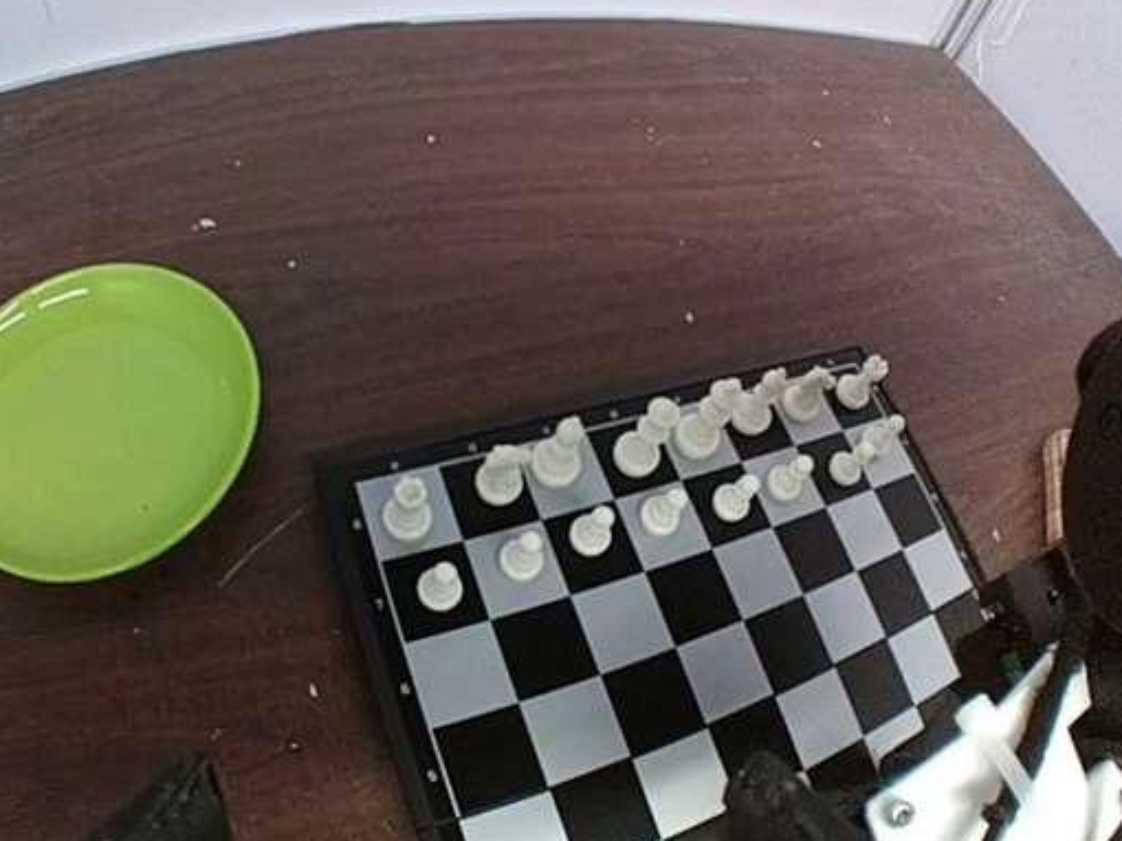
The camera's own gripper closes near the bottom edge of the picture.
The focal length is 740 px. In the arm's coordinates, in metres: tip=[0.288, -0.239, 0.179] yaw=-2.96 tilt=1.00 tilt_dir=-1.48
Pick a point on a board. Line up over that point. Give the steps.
Board: at (570, 714)
Where the gripper would land: (412, 821)
Offset right in the image ~ 0.053 m
Offset up in the image ~ 0.038 m
Image right, in the arm's axes = (cos(yaw), sin(yaw)) = (cos(-2.96), sin(-2.96)) = (-0.984, -0.181)
Image up, in the arm's axes = (-sin(yaw), cos(yaw)) = (0.181, -0.984)
Move = offset right * image right + offset up * image up = 0.053 * (-0.984, -0.181) + 0.038 * (0.181, -0.984) = (-0.045, -0.047) m
Goal = tip + move = (0.288, -0.239) + (-0.045, -0.047) = (0.243, -0.286) m
Distance to move = sqrt((-0.045)**2 + (-0.047)**2) = 0.065 m
Lined up before the move (within 0.02 m)? 0.065 >= 0.02, so no
